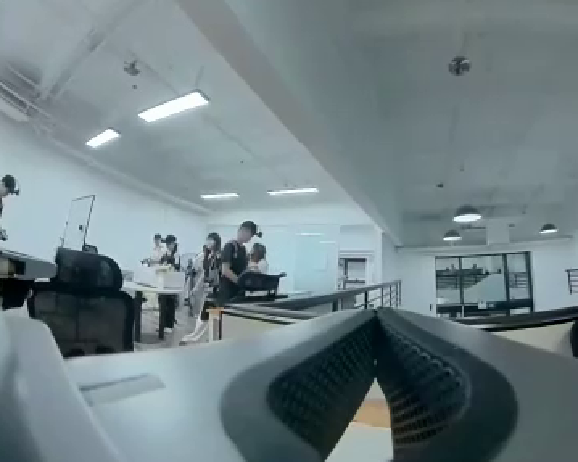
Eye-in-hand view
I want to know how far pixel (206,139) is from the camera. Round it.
5.0 m
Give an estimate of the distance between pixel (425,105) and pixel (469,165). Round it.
2.1 m
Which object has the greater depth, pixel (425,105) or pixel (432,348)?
pixel (425,105)
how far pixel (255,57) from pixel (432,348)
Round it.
1.4 m
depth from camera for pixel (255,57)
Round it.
1.1 m
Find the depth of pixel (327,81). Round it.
1.7 m
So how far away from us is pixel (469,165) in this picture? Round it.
3.8 m
